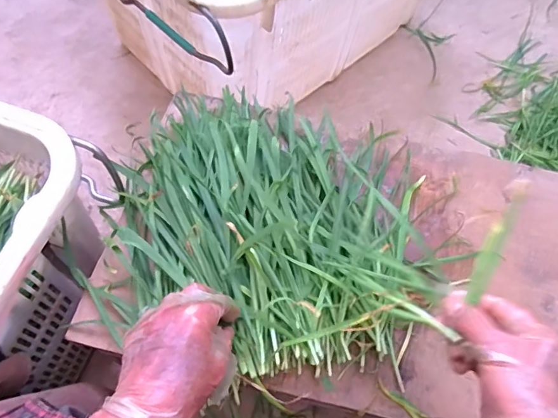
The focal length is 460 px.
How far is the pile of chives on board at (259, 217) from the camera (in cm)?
49.9
